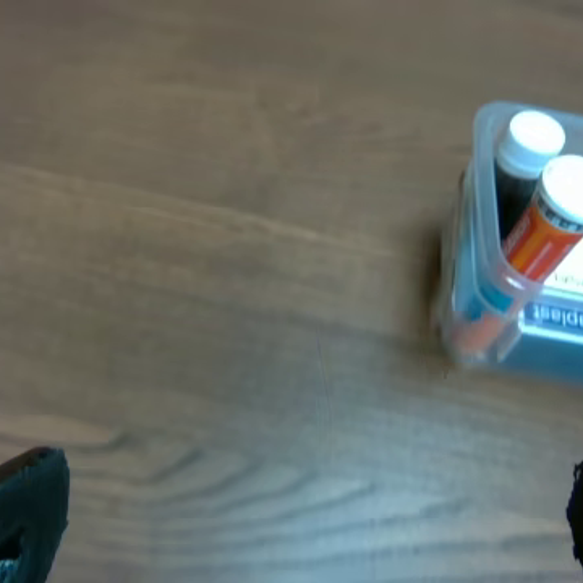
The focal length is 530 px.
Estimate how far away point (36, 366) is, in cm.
28.6
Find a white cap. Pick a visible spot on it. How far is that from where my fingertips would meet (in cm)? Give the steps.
Where the fingertips would meet: pixel (312, 479), depth ≈ 9.5 cm
White cap: pixel (533, 140), depth ≈ 26.3 cm
Ahead = object depth − fingertip depth = 26.3 − 9.5 = 16.8 cm
Right of the fingertips ≈ 10.9 cm
Down from the fingertips ≈ -11.0 cm
Total distance = √(ahead² + right² + down²) = √(16.8² + 10.9² + (-11.0)²) = 22.8 cm
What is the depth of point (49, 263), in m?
0.32
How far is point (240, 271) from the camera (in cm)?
33.6
